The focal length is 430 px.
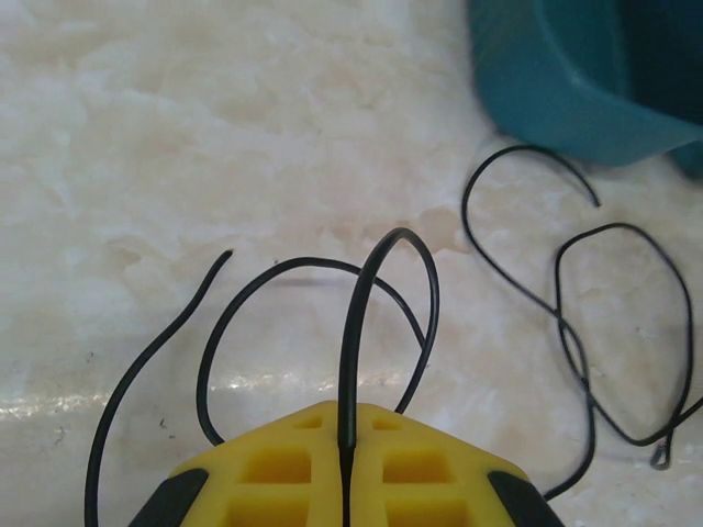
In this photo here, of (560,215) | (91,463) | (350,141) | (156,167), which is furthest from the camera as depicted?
(560,215)

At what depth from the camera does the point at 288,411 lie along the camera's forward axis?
0.182 meters

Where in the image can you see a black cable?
(349,340)

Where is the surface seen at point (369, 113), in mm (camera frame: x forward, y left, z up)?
(235, -14, 84)

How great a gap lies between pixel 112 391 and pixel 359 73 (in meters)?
0.198

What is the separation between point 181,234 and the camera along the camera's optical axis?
184mm

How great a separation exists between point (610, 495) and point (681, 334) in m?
0.125

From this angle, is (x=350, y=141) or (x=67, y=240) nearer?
(x=67, y=240)

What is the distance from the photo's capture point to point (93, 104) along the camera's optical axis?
0.183 m

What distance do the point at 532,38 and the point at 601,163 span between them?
111 millimetres

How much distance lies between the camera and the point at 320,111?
8.82 inches

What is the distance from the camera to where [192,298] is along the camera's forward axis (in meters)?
0.179

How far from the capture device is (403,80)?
0.819ft

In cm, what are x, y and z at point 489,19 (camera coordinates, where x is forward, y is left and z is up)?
(24.6, -8.4, 14.3)

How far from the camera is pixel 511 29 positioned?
0.222 metres

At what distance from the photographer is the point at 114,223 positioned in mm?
175

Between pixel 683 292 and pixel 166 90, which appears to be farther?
pixel 683 292

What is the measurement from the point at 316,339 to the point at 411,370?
4.9 centimetres
